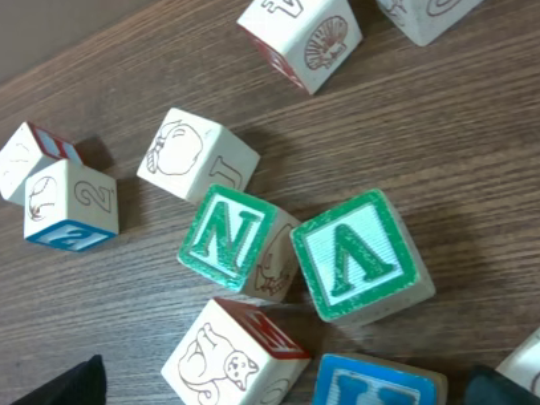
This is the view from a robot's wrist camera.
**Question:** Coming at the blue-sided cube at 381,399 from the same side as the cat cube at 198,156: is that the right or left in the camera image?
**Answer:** left

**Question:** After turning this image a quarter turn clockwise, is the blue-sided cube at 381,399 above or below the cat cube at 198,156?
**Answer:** below

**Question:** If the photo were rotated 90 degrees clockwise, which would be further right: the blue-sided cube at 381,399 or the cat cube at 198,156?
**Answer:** the cat cube

